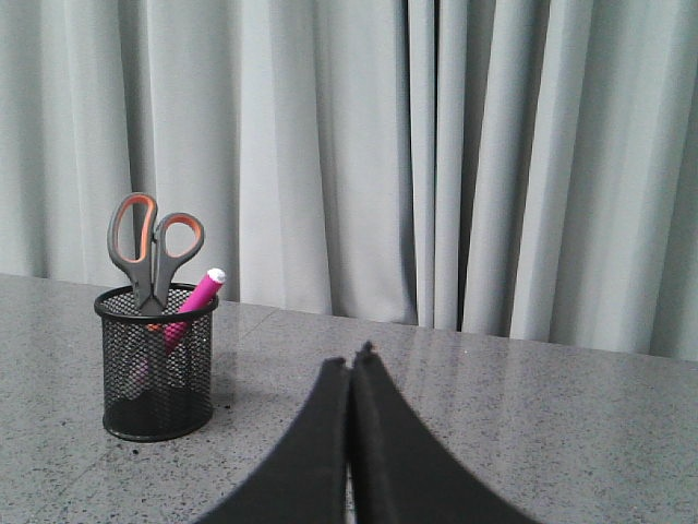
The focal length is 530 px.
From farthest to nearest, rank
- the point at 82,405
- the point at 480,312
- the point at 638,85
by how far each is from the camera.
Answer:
the point at 480,312
the point at 638,85
the point at 82,405

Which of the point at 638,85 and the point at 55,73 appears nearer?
the point at 638,85

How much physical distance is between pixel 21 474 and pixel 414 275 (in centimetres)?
49.2

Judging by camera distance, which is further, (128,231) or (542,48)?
(128,231)

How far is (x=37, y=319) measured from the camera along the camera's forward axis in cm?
61.8

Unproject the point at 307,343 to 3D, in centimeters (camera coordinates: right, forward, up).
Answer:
(-5.2, 59.8, -10.4)

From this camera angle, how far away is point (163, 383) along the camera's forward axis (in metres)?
0.390

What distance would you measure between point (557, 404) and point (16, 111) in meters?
0.788

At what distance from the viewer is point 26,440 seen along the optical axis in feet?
1.252

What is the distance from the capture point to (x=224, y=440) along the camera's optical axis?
399mm

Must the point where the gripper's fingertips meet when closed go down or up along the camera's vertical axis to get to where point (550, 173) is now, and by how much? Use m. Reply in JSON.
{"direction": "up", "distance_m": 0.123}

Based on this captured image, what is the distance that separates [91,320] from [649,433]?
582 millimetres

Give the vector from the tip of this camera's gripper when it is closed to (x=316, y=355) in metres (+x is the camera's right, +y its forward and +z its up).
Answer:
(-0.039, 0.452, -0.080)

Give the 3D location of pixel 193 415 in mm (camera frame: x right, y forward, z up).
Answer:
(-122, 410, -125)

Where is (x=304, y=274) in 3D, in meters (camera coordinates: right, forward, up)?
(-0.064, 0.705, -0.031)

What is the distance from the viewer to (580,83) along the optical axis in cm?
61.5

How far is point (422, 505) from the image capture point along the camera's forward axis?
0.063m

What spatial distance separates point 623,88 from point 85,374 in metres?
0.639

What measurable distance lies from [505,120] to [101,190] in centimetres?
53.6

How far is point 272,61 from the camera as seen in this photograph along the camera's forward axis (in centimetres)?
64.4

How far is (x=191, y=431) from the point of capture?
40.9 centimetres

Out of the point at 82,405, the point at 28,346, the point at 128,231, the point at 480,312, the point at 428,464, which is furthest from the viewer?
the point at 128,231

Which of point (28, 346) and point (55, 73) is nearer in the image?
point (28, 346)

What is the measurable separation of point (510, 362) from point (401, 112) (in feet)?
1.074

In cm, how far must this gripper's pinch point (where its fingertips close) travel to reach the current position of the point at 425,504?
5.5

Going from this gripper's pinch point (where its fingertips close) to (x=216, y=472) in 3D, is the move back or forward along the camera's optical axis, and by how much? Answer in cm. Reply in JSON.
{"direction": "forward", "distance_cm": 24.3}

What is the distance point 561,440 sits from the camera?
0.428 meters
